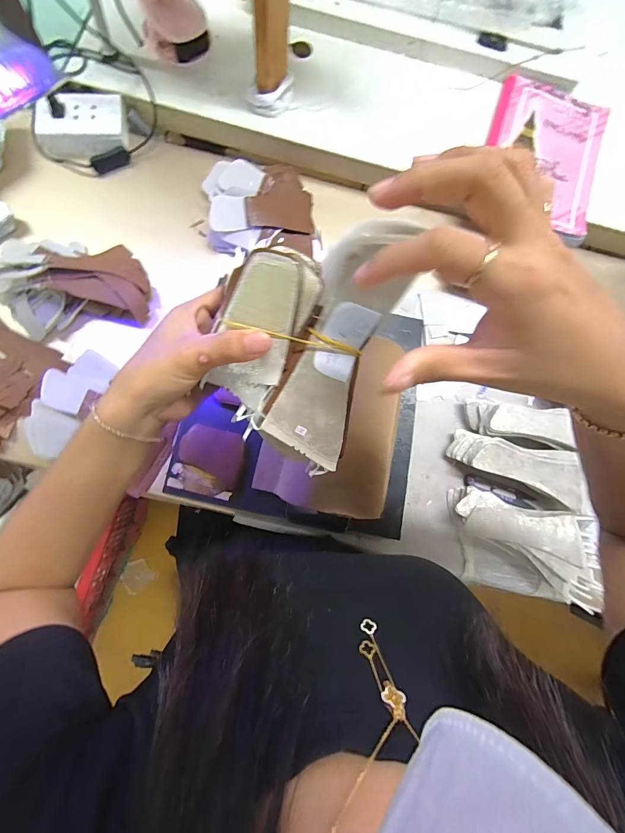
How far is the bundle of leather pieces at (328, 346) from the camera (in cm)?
23.5
